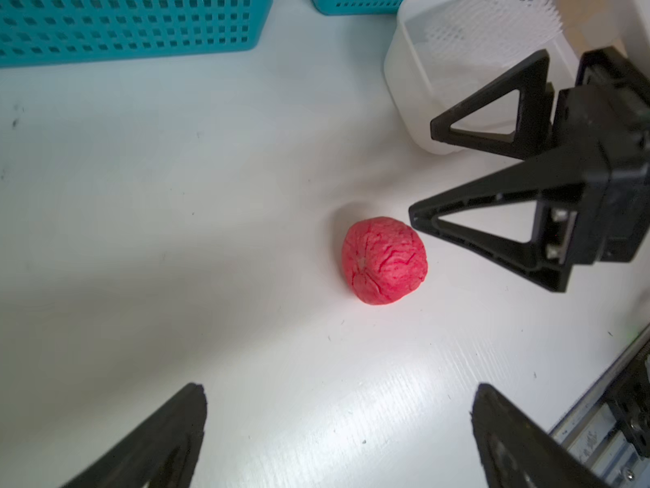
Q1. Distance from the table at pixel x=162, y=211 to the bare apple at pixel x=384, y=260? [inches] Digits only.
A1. 7.3

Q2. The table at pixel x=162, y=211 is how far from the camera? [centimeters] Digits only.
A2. 23.1

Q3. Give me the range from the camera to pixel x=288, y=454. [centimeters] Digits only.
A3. 21.0

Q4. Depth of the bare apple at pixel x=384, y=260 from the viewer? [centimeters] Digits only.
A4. 22.0

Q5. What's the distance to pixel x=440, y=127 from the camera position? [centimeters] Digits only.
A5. 21.0

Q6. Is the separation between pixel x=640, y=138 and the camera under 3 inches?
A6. No.

